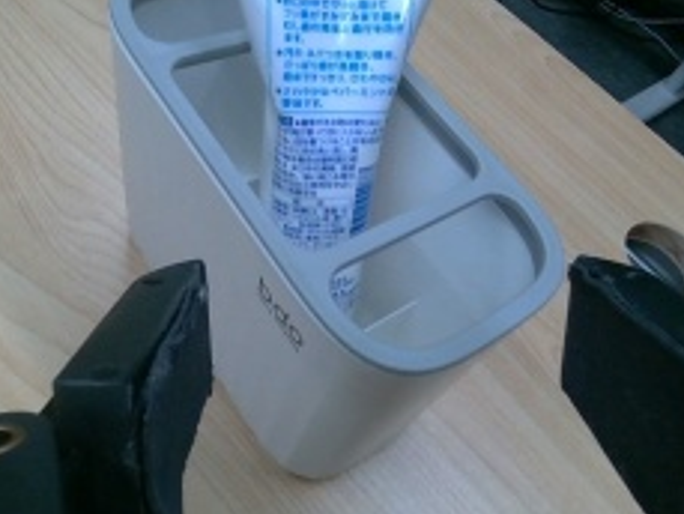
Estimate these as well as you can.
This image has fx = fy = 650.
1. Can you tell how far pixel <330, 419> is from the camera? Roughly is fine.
I'd estimate 18cm.
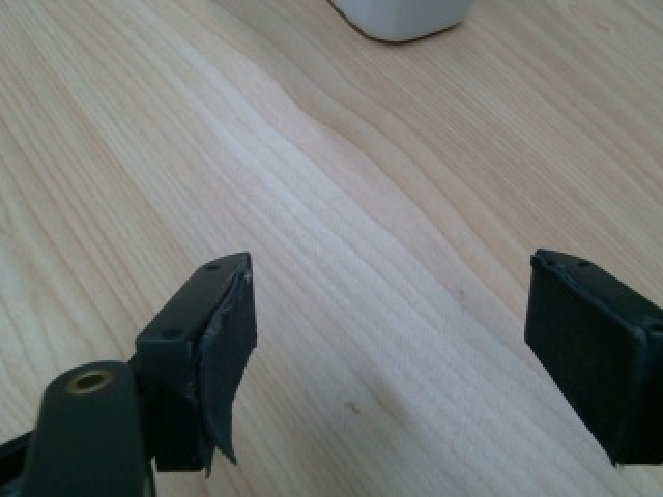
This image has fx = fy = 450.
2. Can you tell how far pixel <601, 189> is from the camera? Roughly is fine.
I'd estimate 19cm.
